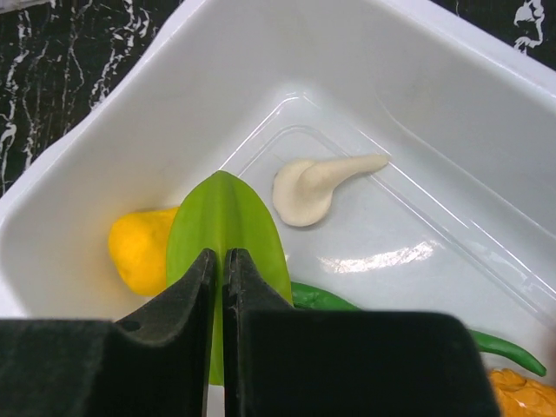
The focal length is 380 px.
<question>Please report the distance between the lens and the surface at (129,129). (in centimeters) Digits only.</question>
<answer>26.3</answer>
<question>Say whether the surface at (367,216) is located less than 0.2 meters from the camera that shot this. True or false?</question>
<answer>False.</answer>
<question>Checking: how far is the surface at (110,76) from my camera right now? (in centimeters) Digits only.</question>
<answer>42.1</answer>
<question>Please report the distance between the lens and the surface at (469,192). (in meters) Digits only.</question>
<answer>0.310</answer>
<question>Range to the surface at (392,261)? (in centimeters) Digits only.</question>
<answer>32.5</answer>
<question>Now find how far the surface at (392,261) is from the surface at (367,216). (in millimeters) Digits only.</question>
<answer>42</answer>
